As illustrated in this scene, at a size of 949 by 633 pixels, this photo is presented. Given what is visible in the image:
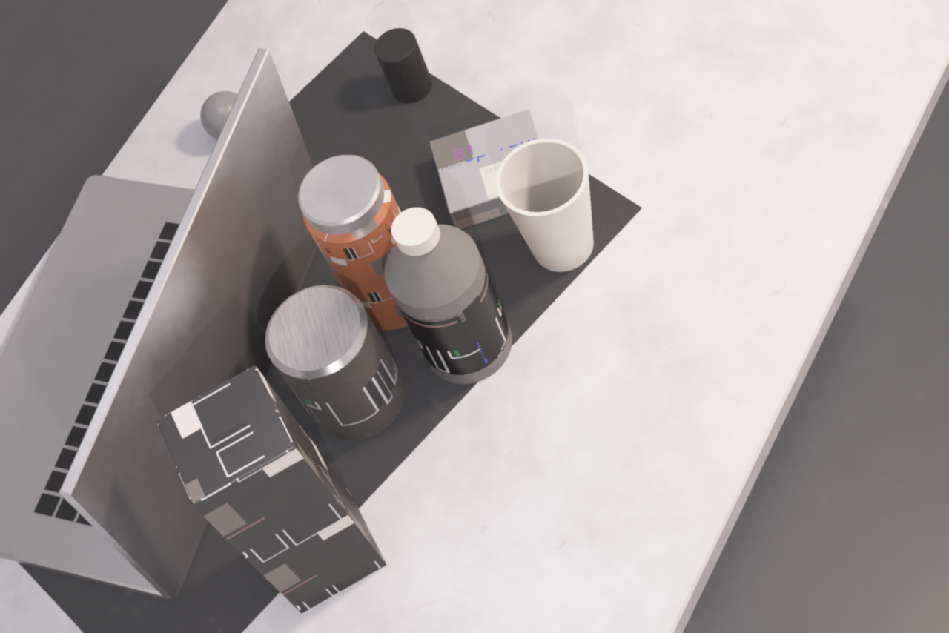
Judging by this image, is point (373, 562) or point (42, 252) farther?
point (42, 252)

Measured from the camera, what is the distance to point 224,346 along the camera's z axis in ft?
3.405

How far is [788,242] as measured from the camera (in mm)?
1088

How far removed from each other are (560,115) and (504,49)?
0.091 m

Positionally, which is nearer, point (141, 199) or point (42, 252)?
point (141, 199)

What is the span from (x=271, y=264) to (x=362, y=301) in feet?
0.241

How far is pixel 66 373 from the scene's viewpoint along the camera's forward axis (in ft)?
3.801

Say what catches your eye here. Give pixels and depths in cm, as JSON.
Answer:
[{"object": "box", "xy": [478, 166], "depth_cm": 115.3}]

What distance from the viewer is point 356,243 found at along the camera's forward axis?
1015mm

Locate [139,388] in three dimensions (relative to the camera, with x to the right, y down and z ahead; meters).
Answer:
(-0.212, 0.046, 0.921)

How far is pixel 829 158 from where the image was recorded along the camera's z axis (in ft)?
3.663

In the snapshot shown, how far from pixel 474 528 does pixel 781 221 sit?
1.071 ft

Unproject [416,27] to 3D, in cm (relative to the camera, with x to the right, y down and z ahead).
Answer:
(-5.1, -25.2, 127.4)

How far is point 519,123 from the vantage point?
3.821 ft

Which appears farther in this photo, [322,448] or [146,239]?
[146,239]

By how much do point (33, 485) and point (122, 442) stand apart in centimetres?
23.6

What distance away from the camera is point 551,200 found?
3.666 ft

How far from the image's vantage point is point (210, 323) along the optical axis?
39.60 inches
